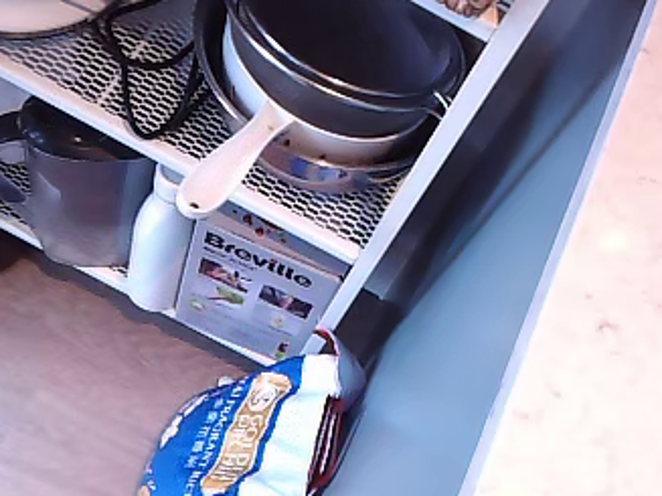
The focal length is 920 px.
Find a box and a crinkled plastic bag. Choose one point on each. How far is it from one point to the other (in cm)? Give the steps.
Box: pixel (258, 286), depth ≈ 104.1 cm
Crinkled plastic bag: pixel (245, 452), depth ≈ 104.0 cm
Offset in the image plane ≈ 18.9 cm
Depth offset = 104.1 − 104.0 = 0.1 cm
Straight-line distance = √(offset in the image plane² + depth offset²) = √(18.9² + 0.1²) = 18.9 cm
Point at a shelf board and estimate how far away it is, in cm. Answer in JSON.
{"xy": [65, 67], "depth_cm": 89.4}
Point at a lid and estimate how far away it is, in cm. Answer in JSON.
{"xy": [51, 132], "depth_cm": 96.8}
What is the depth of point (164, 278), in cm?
110.6
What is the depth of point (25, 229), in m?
1.180
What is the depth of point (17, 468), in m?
1.201
